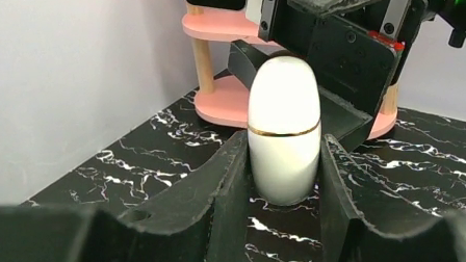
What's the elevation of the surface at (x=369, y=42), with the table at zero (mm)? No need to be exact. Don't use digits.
three hundred fifty-one millimetres
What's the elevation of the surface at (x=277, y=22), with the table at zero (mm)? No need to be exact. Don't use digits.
three hundred forty-five millimetres
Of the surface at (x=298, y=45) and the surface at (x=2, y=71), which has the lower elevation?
the surface at (x=2, y=71)
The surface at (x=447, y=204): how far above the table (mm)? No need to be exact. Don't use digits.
zero millimetres
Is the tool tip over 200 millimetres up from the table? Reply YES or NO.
YES
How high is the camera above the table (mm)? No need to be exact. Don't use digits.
four hundred thirty millimetres
